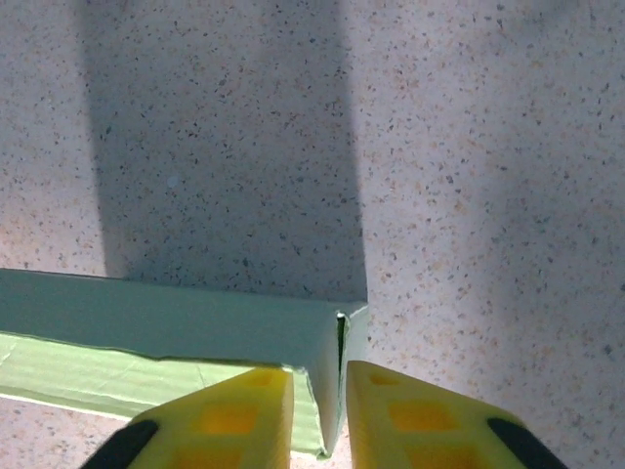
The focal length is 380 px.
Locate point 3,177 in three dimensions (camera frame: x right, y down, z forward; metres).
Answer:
(-0.221, -0.043, 0.269)

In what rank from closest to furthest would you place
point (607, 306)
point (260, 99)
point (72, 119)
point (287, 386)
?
1. point (287, 386)
2. point (607, 306)
3. point (260, 99)
4. point (72, 119)

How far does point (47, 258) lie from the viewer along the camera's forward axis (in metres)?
0.25

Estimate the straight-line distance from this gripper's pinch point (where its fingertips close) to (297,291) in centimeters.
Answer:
12.3

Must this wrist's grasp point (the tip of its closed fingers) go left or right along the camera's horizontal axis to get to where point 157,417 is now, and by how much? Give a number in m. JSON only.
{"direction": "left", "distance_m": 0.028}

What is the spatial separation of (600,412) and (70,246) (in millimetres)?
313

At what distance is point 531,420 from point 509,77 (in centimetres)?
18.0

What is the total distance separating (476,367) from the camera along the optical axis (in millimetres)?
192

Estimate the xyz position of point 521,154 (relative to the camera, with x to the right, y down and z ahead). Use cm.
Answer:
(11.1, -4.5, 20.3)

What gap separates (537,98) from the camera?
0.21 m

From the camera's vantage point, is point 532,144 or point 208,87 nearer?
point 532,144

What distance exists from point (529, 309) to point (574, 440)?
0.205ft

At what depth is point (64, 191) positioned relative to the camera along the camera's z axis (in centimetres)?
25.7

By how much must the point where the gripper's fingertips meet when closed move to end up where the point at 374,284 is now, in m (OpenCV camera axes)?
(0.031, -0.009, 0.115)

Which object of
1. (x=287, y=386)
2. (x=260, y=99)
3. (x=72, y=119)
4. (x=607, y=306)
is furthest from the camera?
(x=72, y=119)

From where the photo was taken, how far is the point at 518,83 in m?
0.21

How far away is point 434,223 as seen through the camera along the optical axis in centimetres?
20.6

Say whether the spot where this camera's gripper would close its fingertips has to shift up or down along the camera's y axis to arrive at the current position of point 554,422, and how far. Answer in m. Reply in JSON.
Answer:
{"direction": "down", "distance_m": 0.054}

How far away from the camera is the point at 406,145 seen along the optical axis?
21.6 centimetres

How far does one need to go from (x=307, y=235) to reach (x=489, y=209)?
3.92 inches

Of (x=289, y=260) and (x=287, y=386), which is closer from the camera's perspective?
(x=287, y=386)

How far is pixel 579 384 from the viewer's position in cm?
18.2

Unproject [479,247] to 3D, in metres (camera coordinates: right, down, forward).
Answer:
(0.087, 0.005, 0.200)

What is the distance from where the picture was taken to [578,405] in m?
0.18

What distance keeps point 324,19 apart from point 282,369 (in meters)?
0.23

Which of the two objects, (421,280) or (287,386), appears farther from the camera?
(421,280)

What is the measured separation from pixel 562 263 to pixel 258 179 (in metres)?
0.17
